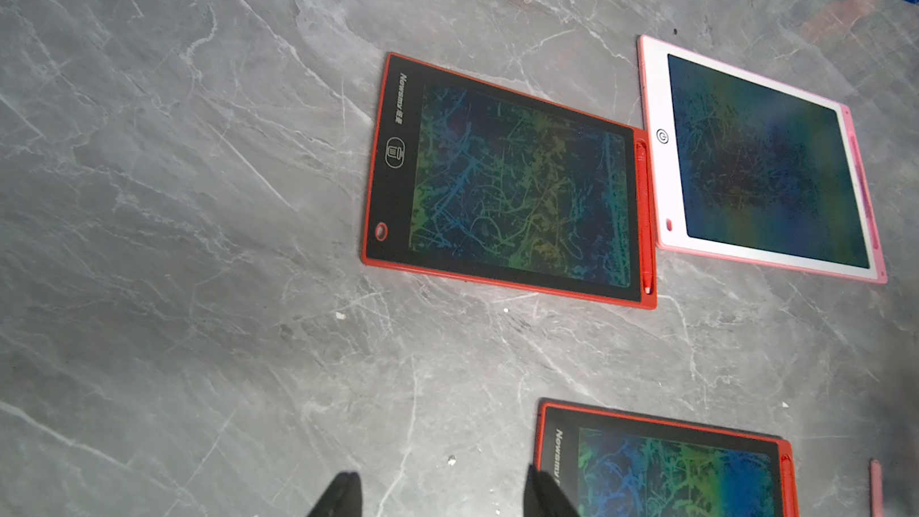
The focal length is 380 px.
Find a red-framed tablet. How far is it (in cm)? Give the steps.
Location: (510, 186)
Edges: (504, 285), (534, 97)
Span in pixels = √((534 − 504)² + (285 − 97)²) = 190 px
True span ≈ 14.2 cm
Distance = focal length × true span / span in pixels = 380 × 14.2 / 190 = 28.4 cm
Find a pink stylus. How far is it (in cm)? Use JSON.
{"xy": [873, 466], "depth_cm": 32.4}
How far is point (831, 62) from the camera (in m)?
0.440
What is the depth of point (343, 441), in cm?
21.1
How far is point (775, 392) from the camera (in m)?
0.310
